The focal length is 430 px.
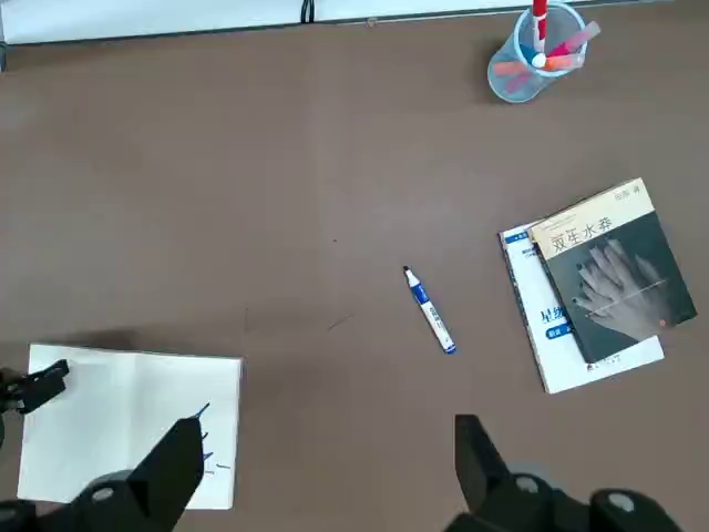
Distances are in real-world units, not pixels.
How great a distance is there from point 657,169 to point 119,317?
0.80 metres

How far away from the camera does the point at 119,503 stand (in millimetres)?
93

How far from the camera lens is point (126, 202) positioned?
59.7cm

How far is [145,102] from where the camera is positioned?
59.7 cm

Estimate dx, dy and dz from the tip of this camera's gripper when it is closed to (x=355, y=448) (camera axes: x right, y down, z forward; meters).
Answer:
(0.007, 0.201, 0.450)

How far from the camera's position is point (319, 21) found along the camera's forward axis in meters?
0.60

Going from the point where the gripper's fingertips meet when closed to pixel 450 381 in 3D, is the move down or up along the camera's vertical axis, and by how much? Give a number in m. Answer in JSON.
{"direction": "down", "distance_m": 0.107}

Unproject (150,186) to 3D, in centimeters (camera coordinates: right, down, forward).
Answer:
(-28.8, -11.4, 59.7)

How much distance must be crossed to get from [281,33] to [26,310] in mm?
529

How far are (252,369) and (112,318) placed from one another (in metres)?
0.21

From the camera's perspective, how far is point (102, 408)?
587mm

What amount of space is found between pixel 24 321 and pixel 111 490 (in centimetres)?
64.2

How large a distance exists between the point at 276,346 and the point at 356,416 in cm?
15.0

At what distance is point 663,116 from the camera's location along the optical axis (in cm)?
61.3

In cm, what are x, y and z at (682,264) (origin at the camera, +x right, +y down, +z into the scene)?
(47.2, -0.5, 61.4)

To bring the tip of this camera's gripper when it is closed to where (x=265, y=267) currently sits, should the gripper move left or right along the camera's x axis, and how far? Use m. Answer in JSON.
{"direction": "left", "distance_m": 0.118}

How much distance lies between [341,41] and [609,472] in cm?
72.6

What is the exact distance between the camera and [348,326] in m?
0.60

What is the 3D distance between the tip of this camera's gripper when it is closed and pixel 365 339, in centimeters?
45.2

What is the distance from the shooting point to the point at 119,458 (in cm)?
58.8

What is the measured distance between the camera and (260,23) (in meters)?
0.60

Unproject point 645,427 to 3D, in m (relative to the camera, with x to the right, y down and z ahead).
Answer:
(0.417, 0.230, 0.613)
